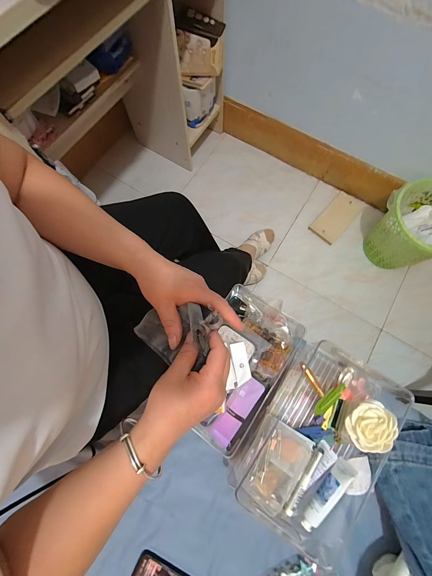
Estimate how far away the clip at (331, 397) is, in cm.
40.9
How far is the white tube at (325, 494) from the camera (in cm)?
36.7
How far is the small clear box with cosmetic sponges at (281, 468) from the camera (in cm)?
38.3
